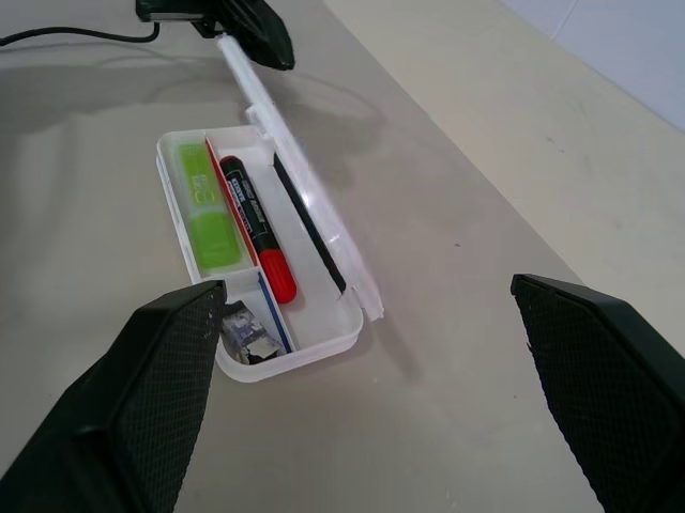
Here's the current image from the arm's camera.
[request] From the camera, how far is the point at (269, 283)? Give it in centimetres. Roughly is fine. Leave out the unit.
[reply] 26
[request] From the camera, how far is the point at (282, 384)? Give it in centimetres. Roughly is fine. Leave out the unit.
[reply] 24
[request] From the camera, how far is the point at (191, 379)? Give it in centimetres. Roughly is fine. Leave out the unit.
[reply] 8
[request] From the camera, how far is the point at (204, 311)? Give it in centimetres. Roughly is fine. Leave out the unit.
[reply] 9
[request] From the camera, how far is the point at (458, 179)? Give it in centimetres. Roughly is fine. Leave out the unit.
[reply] 39
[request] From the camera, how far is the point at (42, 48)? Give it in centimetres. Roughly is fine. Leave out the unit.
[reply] 38
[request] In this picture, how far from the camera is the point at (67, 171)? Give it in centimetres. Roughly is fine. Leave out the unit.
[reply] 30
